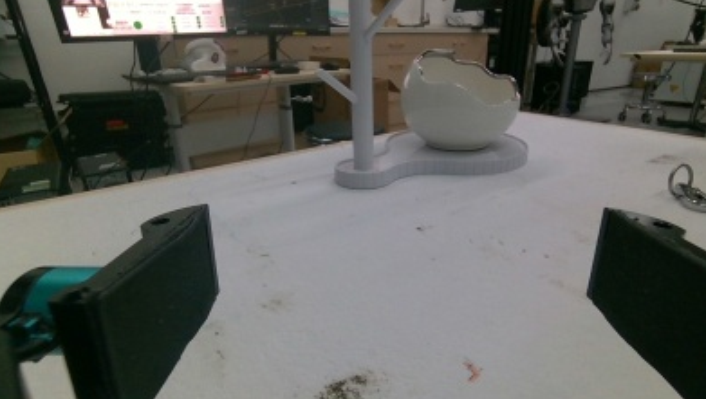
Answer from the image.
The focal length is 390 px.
- Does the gap between the lens and the spot at pixel 558,102 exceed 180 cm? Return a boolean.
- True
- At which pixel can you see the bowl, and how far away, in centimetres? If it isn't there, say 'null'.
- 459,102, 39.9 cm
- Check which of the spot at pixel 407,114 and the stand at pixel 365,83 is farther from the camera. If it isn't there, say 'null'.
- The spot at pixel 407,114
